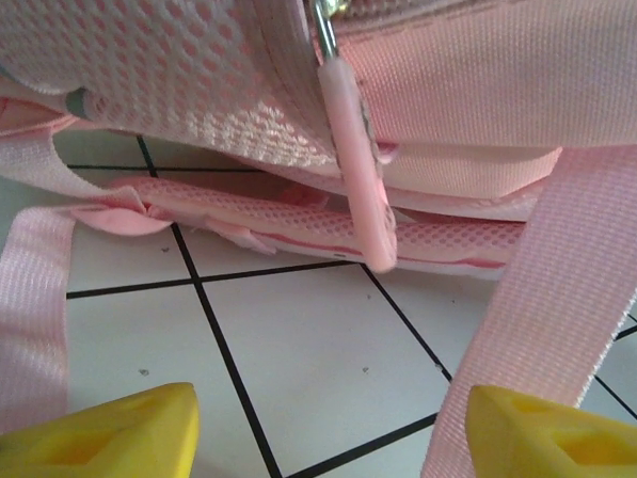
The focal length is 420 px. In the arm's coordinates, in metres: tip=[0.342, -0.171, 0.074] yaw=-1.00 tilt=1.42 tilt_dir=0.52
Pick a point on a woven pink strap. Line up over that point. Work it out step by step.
Woven pink strap: at (600, 266)
Going straight down, the gripper lands: below the image
Error right in the image ~ 0.046 m
Error up in the image ~ 0.014 m
Image right, in the arm's axes = (cos(yaw), sin(yaw)) = (cos(-1.00), sin(-1.00)) = (0.540, -0.841)
Image up, in the arm's axes = (-sin(yaw), cos(yaw)) = (0.841, 0.540)
Move = error right * image right + error up * image up = 0.046 * (0.540, -0.841) + 0.014 * (0.841, 0.540) = (0.037, -0.031) m
New position = tip + move = (0.342, -0.171) + (0.037, -0.031) = (0.379, -0.202) m
Distance to move = sqrt(0.037**2 + (-0.031)**2) = 0.048 m
Lined up to begin with (within 0.02 m)? 0.048 >= 0.02, so no
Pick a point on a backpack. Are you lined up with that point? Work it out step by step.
Backpack: at (341, 90)
Going straight down, the gripper lands: below the image
Error right in the image ~ -0.018 m
Error up in the image ~ 0.021 m
Image right, in the arm's axes = (cos(yaw), sin(yaw)) = (cos(-1.00), sin(-1.00)) = (0.540, -0.841)
Image up, in the arm's axes = (-sin(yaw), cos(yaw)) = (0.841, 0.540)
Move = error right * image right + error up * image up = -0.018 * (0.540, -0.841) + 0.021 * (0.841, 0.540) = (0.008, 0.026) m
New position = tip + move = (0.342, -0.171) + (0.008, 0.026) = (0.350, -0.145) m
Distance to move = sqrt(0.008**2 + 0.026**2) = 0.027 m
Lined up (within 0.02 m)? 0.027 >= 0.02, so no
